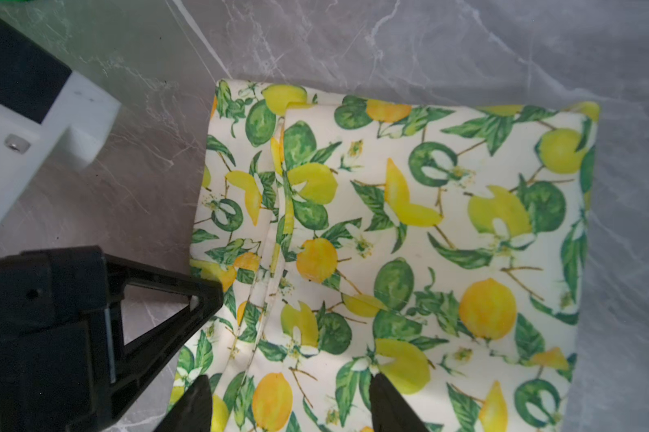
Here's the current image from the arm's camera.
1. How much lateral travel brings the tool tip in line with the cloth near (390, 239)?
50 mm right
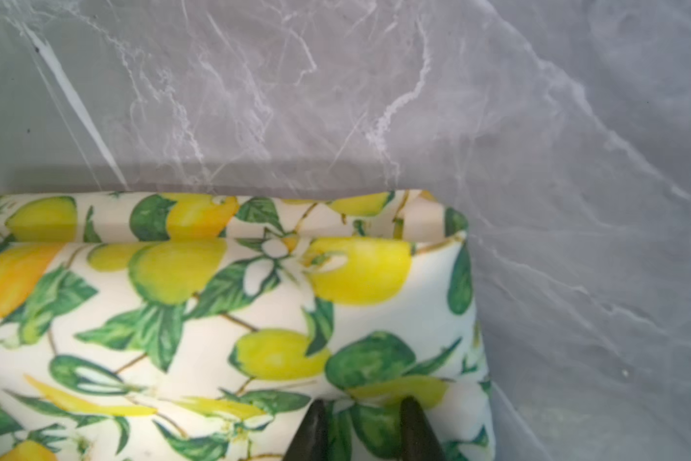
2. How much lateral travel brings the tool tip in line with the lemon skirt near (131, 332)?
60 mm left
